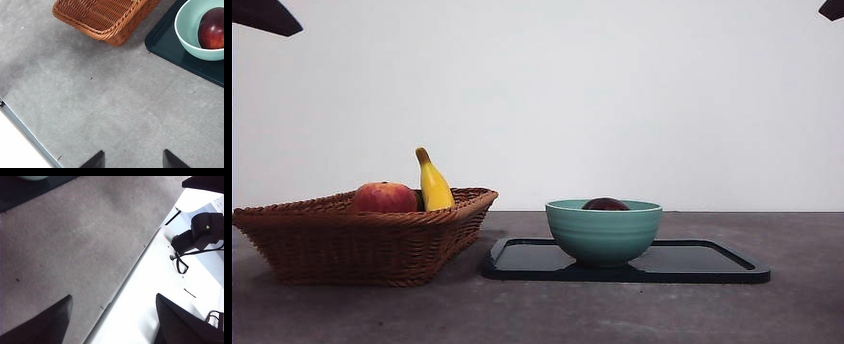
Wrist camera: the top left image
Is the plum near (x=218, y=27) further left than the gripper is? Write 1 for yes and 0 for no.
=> 0
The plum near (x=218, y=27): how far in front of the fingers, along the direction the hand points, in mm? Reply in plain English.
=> The forward offset of the plum near (x=218, y=27) from the gripper's fingertips along the tool axis is 215 millimeters.
